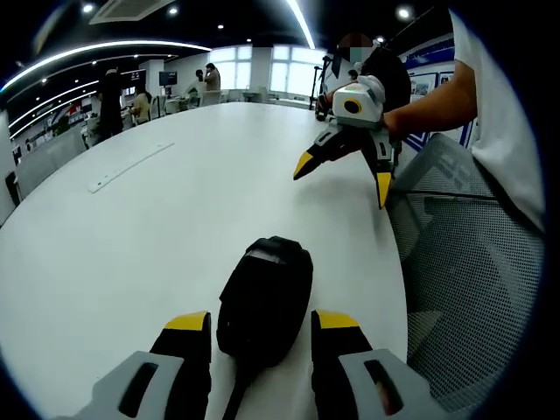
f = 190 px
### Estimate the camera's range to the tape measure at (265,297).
It's about 3.5 in away.

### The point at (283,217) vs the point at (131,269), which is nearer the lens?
The point at (131,269) is nearer.

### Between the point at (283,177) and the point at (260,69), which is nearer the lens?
The point at (283,177), it seems.

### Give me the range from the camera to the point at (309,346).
Maybe 5.1 in.

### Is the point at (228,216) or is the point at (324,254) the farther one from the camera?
Probably the point at (228,216).

